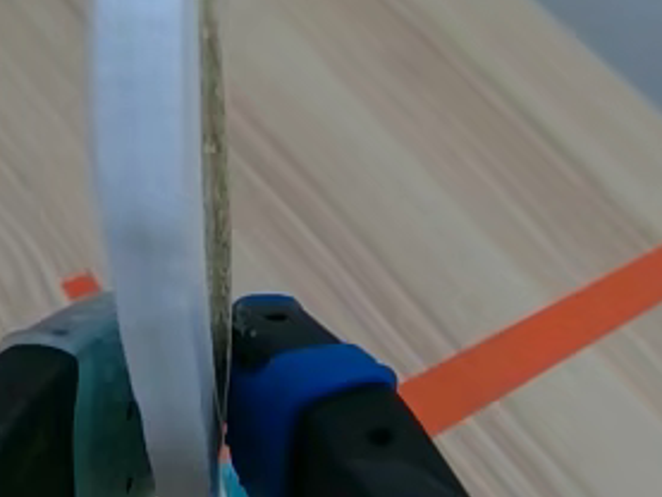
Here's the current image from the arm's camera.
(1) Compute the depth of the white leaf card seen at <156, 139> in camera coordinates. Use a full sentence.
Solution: The distance between the camera and the white leaf card seen at <156, 139> comes out to 7.5 cm.
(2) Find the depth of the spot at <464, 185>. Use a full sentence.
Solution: The distance between the lens and the spot at <464, 185> is 37.2 cm.
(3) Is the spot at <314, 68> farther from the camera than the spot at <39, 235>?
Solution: Yes.
